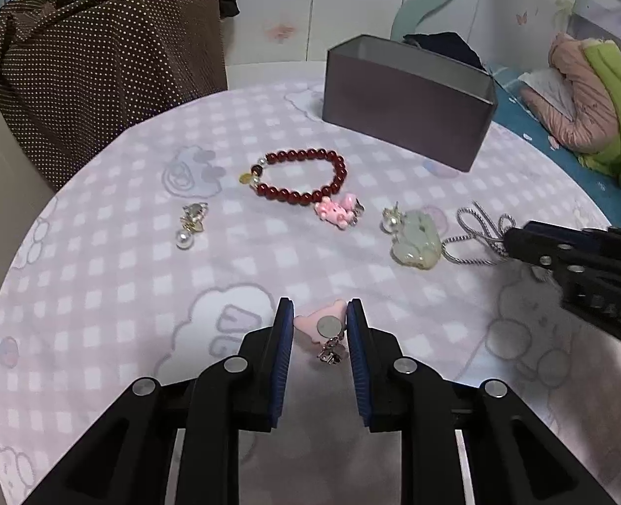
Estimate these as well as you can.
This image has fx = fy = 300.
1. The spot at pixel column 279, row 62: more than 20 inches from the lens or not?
Yes.
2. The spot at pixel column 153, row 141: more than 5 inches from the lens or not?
Yes.
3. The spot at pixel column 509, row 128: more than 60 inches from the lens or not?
No.
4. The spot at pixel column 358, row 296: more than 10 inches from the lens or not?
No.
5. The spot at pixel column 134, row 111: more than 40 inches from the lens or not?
No.
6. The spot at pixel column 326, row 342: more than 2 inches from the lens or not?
Yes.
